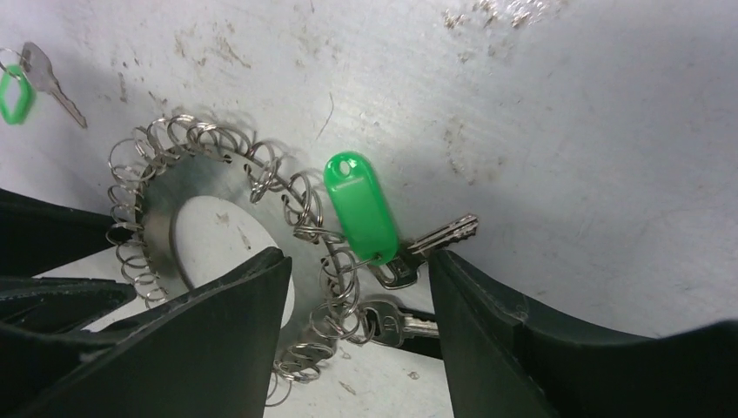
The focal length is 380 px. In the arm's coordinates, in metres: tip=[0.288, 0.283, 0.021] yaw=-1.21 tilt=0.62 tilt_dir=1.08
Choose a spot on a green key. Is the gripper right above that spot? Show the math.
Green key: at (19, 115)
Going straight down, the gripper lands at: (366, 246)
Gap right in the picture: about -0.249 m
Gap up in the picture: about 0.034 m
Picture right, in the arm's axes = (cos(yaw), sin(yaw)) = (cos(-1.21), sin(-1.21)) = (0.353, -0.936)
Picture up, in the arm's axes = (-sin(yaw), cos(yaw)) = (0.936, 0.353)
Move = gap right * picture right + gap up * picture up = -0.249 * (0.353, -0.936) + 0.034 * (0.936, 0.353) = (-0.056, 0.245) m
Goal = tip + move = (0.288, 0.283) + (-0.056, 0.245) = (0.232, 0.528) m
Distance to move = sqrt((-0.056)^2 + 0.245^2) = 0.251 m
Lined up (within 0.02 m)? 0.251 >= 0.02, so no
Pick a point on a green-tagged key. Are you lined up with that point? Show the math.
Green-tagged key: at (352, 185)
Going straight down, the gripper lands at: (366, 246)
Gap right in the picture: about -0.006 m
Gap up in the picture: about 0.026 m
Picture right, in the arm's axes = (cos(yaw), sin(yaw)) = (cos(-1.21), sin(-1.21)) = (0.353, -0.936)
Picture up, in the arm's axes = (-sin(yaw), cos(yaw)) = (0.936, 0.353)
Move = gap right * picture right + gap up * picture up = -0.006 * (0.353, -0.936) + 0.026 * (0.936, 0.353) = (0.022, 0.015) m
Goal = tip + move = (0.288, 0.283) + (0.022, 0.015) = (0.310, 0.298) m
Distance to move = sqrt(0.022^2 + 0.015^2) = 0.027 m
Lined up (within 0.02 m)? 0.027 >= 0.02, so no
